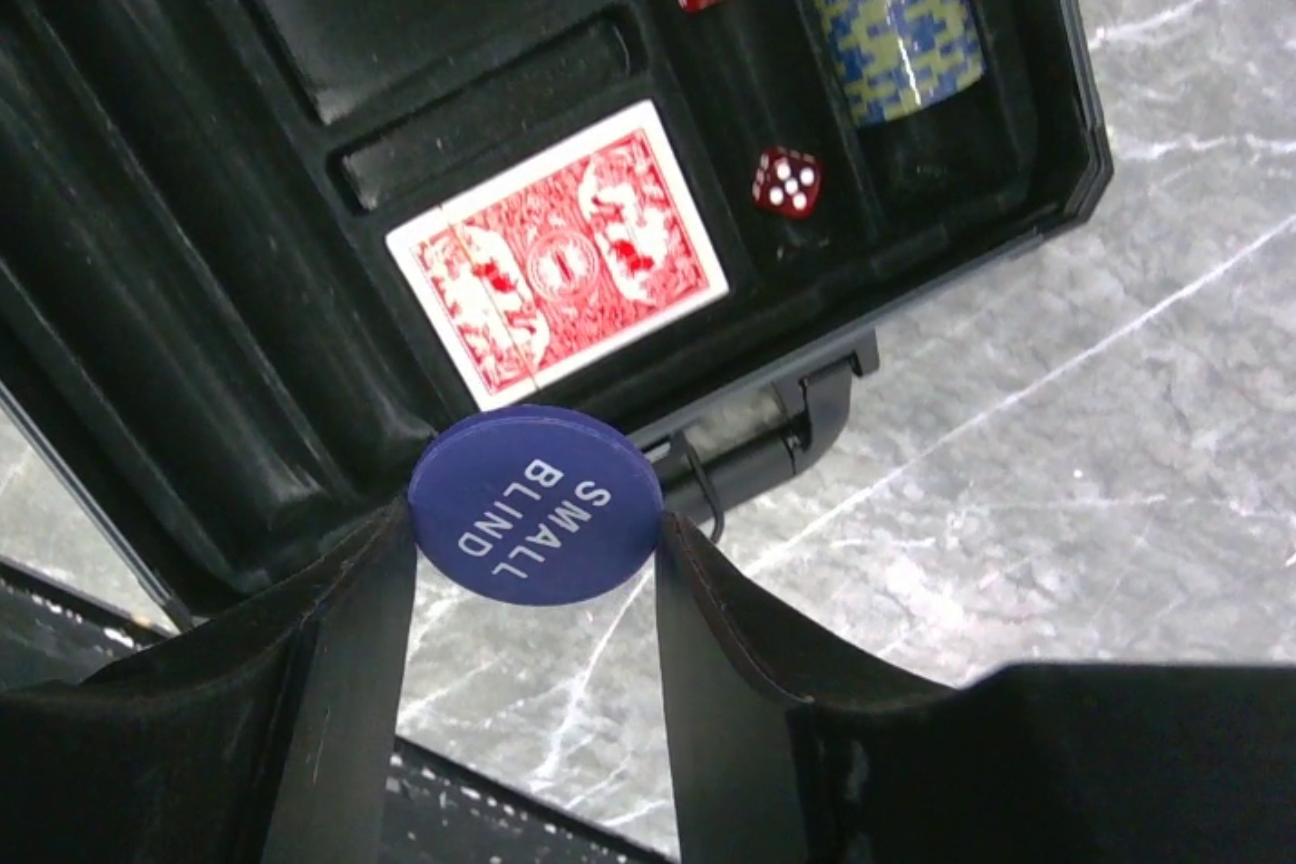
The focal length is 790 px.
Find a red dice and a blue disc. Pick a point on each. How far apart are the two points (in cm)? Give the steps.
Red dice: pixel (789, 176), depth ~ 24.7 cm
Blue disc: pixel (531, 491), depth ~ 14.0 cm
Difference in the image plane ~ 11.8 cm
Depth difference = 24.7 - 14.0 = 10.7 cm
Total distance = sqrt(difference in the image plane**2 + depth difference**2) = sqrt(11.8**2 + 10.7**2) = 15.9 cm
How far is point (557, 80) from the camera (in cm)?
24.6
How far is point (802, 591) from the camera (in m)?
0.332
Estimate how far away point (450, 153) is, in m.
0.248
